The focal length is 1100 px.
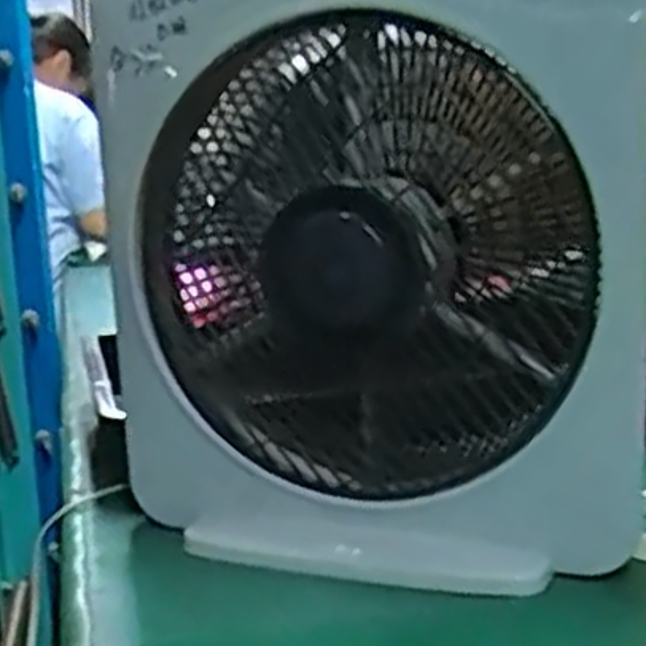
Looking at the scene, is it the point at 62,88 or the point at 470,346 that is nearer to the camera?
the point at 470,346

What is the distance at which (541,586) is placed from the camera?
699mm

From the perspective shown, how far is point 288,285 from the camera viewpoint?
0.733m

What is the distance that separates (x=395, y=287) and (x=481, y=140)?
0.104 m

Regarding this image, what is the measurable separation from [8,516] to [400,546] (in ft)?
1.375

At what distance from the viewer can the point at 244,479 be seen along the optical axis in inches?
30.45

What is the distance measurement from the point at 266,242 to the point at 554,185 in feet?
0.632

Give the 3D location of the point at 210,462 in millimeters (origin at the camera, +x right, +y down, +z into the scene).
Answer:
(-80, 99, 781)

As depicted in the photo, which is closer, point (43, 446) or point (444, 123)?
point (444, 123)

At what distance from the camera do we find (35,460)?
1021 millimetres

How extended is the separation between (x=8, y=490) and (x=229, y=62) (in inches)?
18.45

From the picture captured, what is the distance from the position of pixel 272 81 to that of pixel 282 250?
0.355ft

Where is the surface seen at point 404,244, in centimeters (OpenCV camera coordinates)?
(5.1, -4.9, 68.7)

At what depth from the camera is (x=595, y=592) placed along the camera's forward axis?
2.312 feet

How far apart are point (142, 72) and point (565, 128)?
11.10 inches

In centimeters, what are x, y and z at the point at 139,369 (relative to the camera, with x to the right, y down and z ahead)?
(-13.2, 3.4, 78.9)

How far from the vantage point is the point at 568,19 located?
0.647 meters

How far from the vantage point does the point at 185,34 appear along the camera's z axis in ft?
2.312

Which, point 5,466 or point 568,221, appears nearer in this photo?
point 568,221

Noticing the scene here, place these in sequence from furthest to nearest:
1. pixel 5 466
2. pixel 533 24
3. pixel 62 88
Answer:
1. pixel 62 88
2. pixel 5 466
3. pixel 533 24

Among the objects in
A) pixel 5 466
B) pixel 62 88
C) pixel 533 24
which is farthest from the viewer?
pixel 62 88

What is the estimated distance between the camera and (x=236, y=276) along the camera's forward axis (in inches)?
29.61

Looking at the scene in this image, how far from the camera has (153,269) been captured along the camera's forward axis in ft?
2.560
